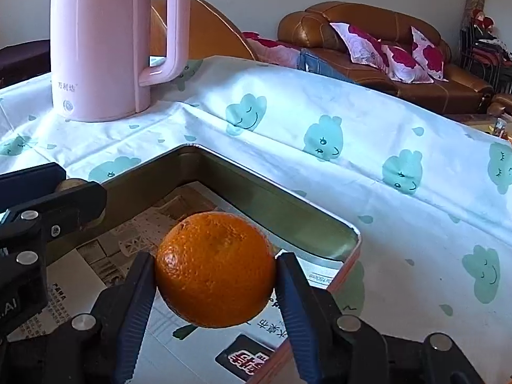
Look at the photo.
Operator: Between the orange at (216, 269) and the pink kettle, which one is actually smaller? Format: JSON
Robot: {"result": "orange"}
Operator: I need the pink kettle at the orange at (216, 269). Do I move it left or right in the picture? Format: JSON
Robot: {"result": "right"}
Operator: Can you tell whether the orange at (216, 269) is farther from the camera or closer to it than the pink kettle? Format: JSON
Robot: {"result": "closer"}
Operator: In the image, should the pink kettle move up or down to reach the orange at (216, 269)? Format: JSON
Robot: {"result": "down"}
